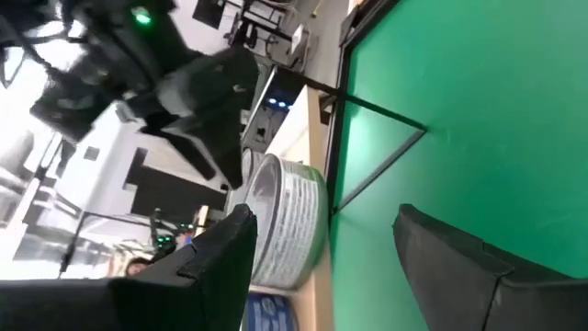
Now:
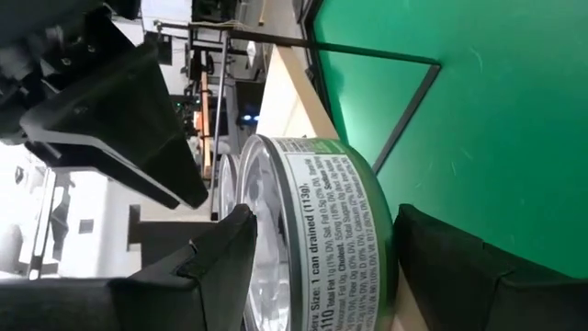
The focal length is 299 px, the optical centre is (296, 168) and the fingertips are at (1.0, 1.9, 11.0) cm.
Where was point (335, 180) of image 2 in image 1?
[304, 194]
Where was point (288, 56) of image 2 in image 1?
[313, 95]
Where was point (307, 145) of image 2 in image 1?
[298, 170]
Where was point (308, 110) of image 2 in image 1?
[310, 143]
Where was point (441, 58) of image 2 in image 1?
[428, 125]
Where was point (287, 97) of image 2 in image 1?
[302, 126]
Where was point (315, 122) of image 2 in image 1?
[312, 154]
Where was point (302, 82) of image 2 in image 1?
[315, 118]
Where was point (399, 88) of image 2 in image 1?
[393, 136]
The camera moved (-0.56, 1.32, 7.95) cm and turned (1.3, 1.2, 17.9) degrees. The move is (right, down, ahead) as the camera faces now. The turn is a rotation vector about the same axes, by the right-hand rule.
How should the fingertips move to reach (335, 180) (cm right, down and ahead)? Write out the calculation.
Match in image 1: (304, 194)
Lens distortion: small
With the camera's turn undone = (304, 194) rotated by (-1.3, -1.2, -17.9) degrees = (307, 198)
Disparity in x = 307 - 335 = -28 px
Pixels from centre = 307 - 296 = 11 px
Depth = (focal length · move right - pixels from centre · move ahead) / disparity = (299 · (-0.56) - 11 · 7.95) / (-28) = (-167.44 - 87.45) / (-28) = -254.89 / (-28) = 9.1 cm
Right of the camera = (x - centre x) · depth / focal length = (335 - 296) · 9.1 / 299 = 1.2 cm
Down from the camera = (y - centre y) · depth / focal length = (180 - 168) · 9.1 / 299 = 0.4 cm
Offset = (right, down, depth) - fingertips = (1.2, 0.4, 9.1) - (1.0, 1.9, 11.0) = (0.2, -1.5, -1.9) cm
Would closing now pinch that exact spot? no
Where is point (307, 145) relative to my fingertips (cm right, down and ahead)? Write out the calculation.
Match in image 1: (298, 170)
Lens distortion: small
With the camera's turn undone = (298, 170) rotated by (-1.3, -1.2, -17.9) degrees = (293, 177)
Disparity in y = 177 - 145 = 32 px
Pixels from centre = 177 - 168 = 9 px
Depth = (focal length · move down - pixels from centre · move ahead) / disparity = (299 · 1.32 - 9 · 7.95) / 32 = (394.68 - 71.55) / 32 = 323.13 / 32 = 10.1 cm
Right of the camera = (x - centre x) · depth / focal length = (307 - 296) · 10.1 / 299 = 0.4 cm
Down from the camera = (y - centre y) · depth / focal length = (145 - 168) · 10.1 / 299 = -0.8 cm
Offset = (right, down, depth) - fingertips = (0.4, -0.8, 10.1) - (1.0, 1.9, 11.0) = (-0.6, -2.7, -0.9) cm
Would closing now pinch that exact spot? no
